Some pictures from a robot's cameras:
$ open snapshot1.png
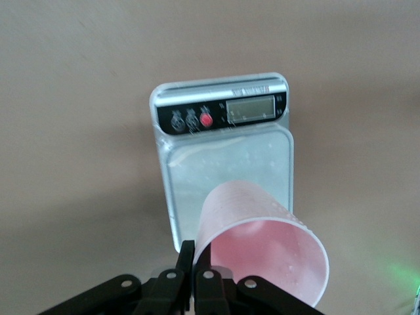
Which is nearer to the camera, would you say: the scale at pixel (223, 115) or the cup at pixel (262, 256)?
the cup
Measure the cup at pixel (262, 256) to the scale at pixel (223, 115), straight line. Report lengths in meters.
0.141m
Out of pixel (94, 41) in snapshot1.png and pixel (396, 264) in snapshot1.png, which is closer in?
pixel (94, 41) in snapshot1.png
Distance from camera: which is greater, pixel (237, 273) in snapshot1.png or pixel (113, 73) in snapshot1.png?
pixel (113, 73) in snapshot1.png
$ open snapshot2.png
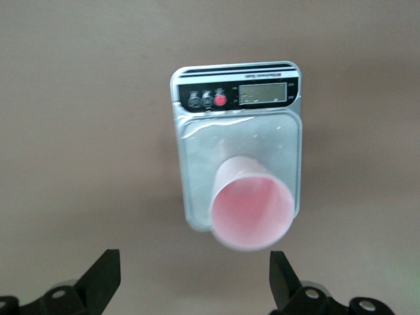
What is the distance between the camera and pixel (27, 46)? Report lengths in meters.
0.279m
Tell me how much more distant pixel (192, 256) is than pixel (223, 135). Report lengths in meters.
0.087m
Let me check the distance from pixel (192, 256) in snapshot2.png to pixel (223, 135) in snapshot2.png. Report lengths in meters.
0.197m
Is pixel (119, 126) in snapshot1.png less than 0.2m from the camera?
no
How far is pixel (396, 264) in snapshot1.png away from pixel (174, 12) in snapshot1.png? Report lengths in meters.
0.542m
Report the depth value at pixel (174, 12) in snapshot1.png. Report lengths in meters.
0.243m
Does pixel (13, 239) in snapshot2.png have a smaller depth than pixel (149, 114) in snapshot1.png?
no
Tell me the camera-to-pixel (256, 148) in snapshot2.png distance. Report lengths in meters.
0.297m
